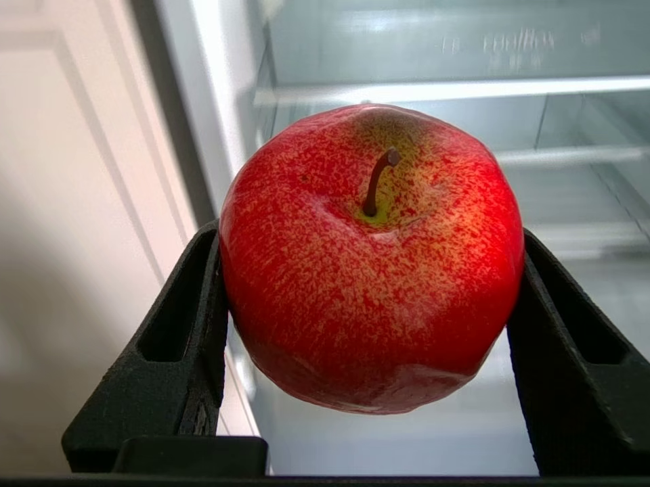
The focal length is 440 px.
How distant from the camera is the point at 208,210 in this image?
490mm

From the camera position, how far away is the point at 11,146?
1.402 feet

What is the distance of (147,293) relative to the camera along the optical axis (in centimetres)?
58.6

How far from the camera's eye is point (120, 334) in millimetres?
638

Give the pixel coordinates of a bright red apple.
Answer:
(367, 271)
